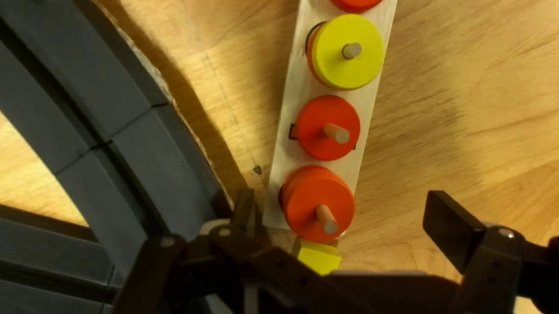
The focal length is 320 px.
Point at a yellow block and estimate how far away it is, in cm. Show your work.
Position in the image: (319, 257)
Edges: (292, 251), (339, 264)
Apparent span = √((339 - 292)² + (264 - 251)²) = 49 px
Physical span ≈ 2.9 cm
Depth = focal length · physical span / apparent span = 320 · 2.9 / 49 = 18.9 cm
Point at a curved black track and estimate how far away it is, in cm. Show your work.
Position in the image: (127, 131)
Edges: (42, 160), (153, 79)
Apparent span = √((153 - 42)² + (160 - 79)²) = 137 px
Physical span ≈ 6.6 cm
Depth = focal length · physical span / apparent span = 320 · 6.6 / 137 = 15.4 cm
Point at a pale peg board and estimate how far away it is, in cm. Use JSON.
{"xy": [284, 153], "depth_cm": 19.0}
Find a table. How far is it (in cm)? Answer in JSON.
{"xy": [419, 131], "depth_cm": 20.7}
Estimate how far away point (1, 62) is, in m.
0.141
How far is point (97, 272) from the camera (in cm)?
19.6
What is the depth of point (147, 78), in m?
0.145
